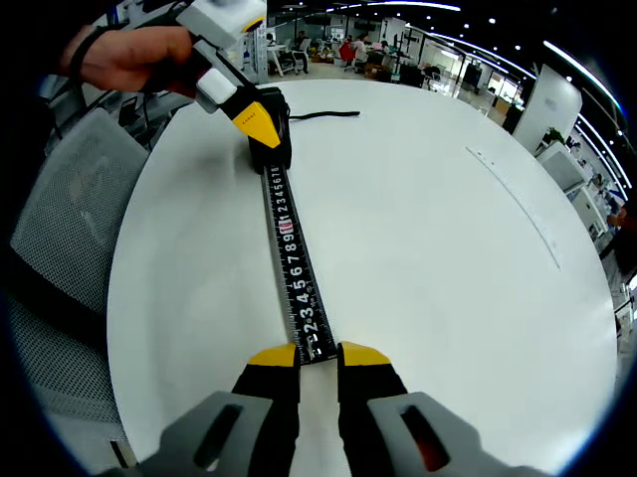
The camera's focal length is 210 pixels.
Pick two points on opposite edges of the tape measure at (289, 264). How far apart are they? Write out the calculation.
Physical span ~ 2.2 cm
Opposite edges: (278, 268), (308, 259)
Span in the image = sqrt((308 - 278)**2 + (268 - 259)**2) = 31 px
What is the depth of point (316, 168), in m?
0.225
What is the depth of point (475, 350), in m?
0.122
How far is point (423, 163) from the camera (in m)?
0.251
